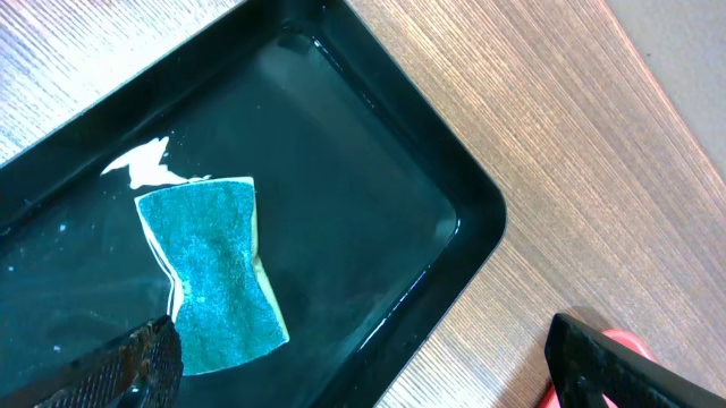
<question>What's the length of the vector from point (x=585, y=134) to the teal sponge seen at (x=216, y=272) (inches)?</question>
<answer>roughly 12.1 inches</answer>
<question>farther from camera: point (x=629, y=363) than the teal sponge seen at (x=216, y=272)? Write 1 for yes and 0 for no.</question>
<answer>0</answer>
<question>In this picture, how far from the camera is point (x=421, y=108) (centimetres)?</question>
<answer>Estimated at 21.3 centimetres.</answer>
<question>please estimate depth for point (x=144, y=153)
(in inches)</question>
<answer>Roughly 7.5 inches from the viewpoint.</answer>
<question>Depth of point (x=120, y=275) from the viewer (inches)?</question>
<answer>7.2 inches from the camera.</answer>
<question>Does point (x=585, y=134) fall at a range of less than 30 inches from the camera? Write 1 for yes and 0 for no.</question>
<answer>1</answer>
